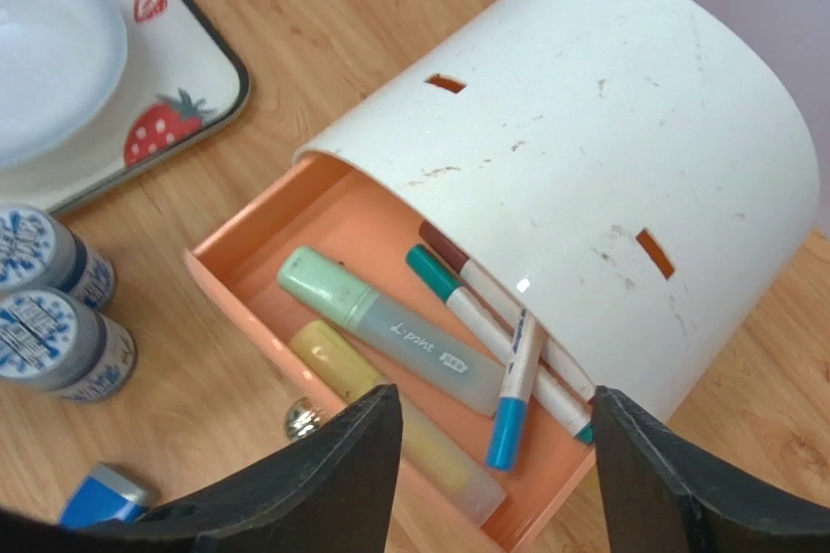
> Starting at the blue-capped marker at pixel [520, 364] and applying the offset to the green highlighter at pixel [389, 332] twice, on which side of the green highlighter at pixel [389, 332] do you land, right or left?
1. right
2. left
2
> If the arm adds an item to the left end of the row formed by the green highlighter at pixel [389, 332] and the blue-capped marker at pixel [520, 364], which one does it go next to, the blue-capped marker at pixel [520, 364] or the green highlighter at pixel [389, 332]?
1. the green highlighter
2. the blue-capped marker
1
